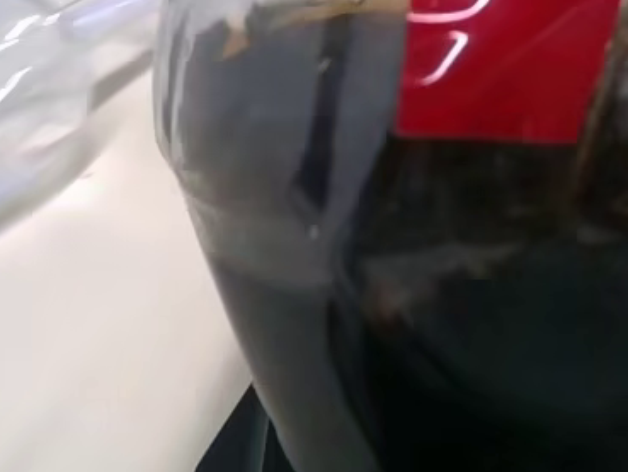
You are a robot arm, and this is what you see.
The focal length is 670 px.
In terms of distance to the camera, between pixel (38, 207) and pixel (14, 418) the larger belongs to pixel (38, 207).
From where the picture was taken, pixel (82, 145) is about 281 mm away.
A straight line from pixel (38, 207) to pixel (252, 421) would be 207 mm long.
Looking through the camera, pixel (53, 414) is about 180 mm away.
The distance from the camera to pixel (279, 462) is 69 mm.
Pixel (252, 421) has a depth from the camera of 72 mm.
Looking through the camera, pixel (276, 448) is about 71 mm away.
